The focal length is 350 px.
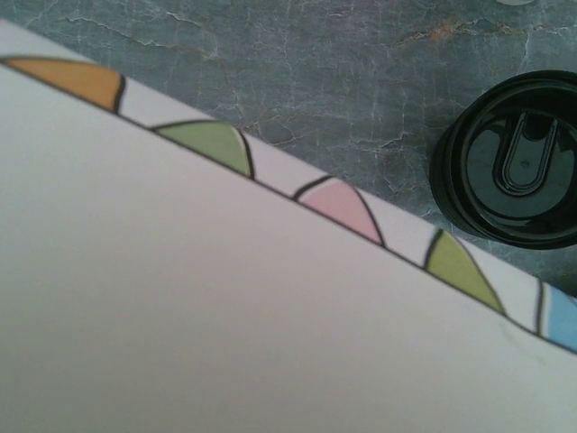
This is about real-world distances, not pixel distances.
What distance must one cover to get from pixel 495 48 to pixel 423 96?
0.060m

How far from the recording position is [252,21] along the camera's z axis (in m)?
0.235

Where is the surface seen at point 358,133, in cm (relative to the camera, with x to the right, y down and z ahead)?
(4.6, -5.6, 24.7)

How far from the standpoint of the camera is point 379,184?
0.251 m

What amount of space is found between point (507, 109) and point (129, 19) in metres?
0.239

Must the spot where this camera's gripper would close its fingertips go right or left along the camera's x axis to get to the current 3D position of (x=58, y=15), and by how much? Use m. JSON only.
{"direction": "left", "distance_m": 0.154}

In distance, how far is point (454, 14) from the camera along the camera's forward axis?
0.782 feet

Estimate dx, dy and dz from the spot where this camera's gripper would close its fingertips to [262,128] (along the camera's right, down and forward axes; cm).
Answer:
(-2.1, -9.4, 15.1)

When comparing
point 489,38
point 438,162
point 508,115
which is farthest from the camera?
point 489,38

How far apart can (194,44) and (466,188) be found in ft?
0.638

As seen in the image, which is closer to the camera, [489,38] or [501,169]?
[501,169]

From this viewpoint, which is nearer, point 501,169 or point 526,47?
point 501,169

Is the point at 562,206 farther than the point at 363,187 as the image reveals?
No

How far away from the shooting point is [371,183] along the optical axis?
25.1 cm

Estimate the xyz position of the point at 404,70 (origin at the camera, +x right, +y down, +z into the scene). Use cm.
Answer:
(7.7, -9.9, 24.2)

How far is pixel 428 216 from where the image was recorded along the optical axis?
0.256 m

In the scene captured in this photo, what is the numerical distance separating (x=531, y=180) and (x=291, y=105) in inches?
6.01

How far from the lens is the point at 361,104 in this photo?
9.60 inches

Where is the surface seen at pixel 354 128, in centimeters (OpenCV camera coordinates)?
(4.4, -5.9, 24.6)

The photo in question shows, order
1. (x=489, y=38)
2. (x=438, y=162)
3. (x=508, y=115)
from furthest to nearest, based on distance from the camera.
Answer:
1. (x=489, y=38)
2. (x=438, y=162)
3. (x=508, y=115)

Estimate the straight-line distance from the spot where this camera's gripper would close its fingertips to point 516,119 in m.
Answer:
0.178

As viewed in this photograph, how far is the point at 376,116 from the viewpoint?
0.245 metres

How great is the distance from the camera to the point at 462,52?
24.2 centimetres

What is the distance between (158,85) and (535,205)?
245 millimetres

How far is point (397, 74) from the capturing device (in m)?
0.242
